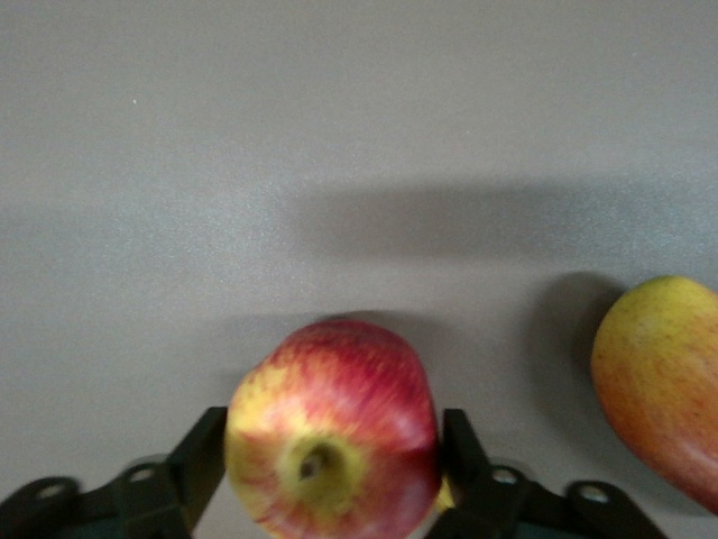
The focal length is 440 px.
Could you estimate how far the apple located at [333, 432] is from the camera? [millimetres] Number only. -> 118
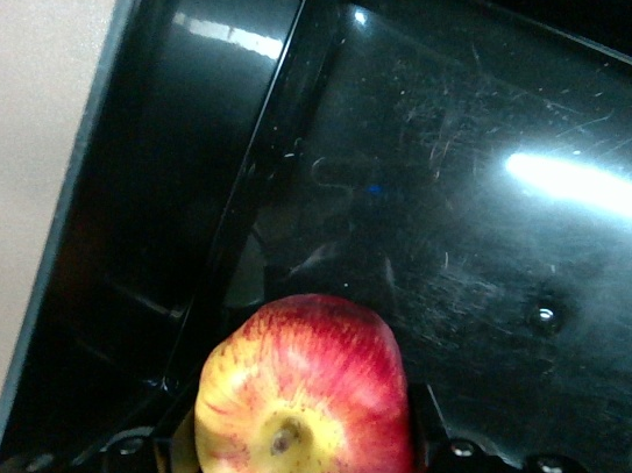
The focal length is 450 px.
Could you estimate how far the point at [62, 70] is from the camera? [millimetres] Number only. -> 211
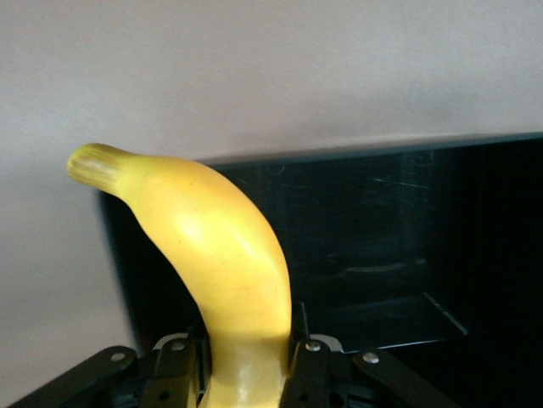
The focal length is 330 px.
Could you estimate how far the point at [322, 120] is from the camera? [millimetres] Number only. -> 286
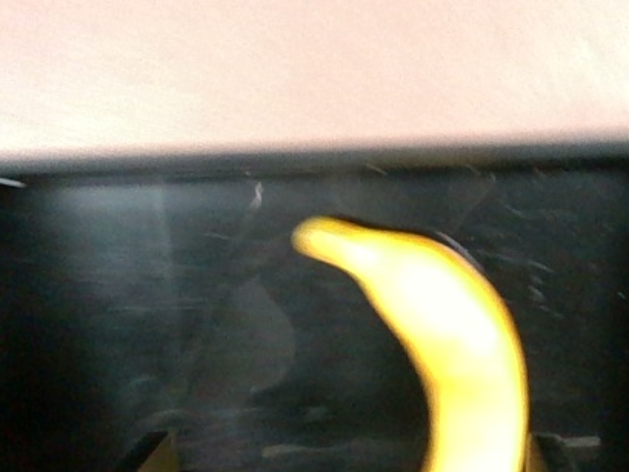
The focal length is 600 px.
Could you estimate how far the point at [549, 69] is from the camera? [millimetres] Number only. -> 224
